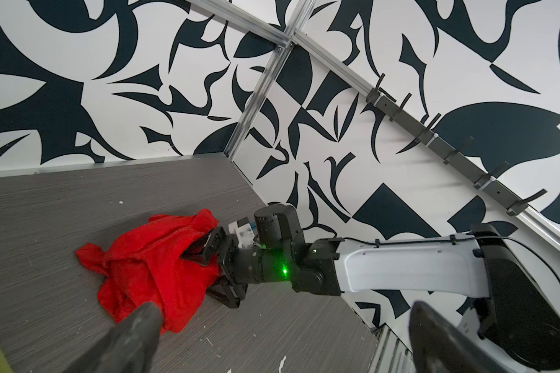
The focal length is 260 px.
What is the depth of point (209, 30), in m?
0.61
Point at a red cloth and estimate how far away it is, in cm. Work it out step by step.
Pixel: (142, 265)
Edges: (142, 226), (185, 325)
Size in pixels = sqrt((185 - 142)^2 + (325 - 226)^2) = 108 px
Real size ≈ 17.3 cm
Distance = focal length * real size / size in pixels = 260 * 17.3 / 108 = 41.6 cm
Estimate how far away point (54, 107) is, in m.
0.49
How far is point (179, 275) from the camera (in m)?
0.43
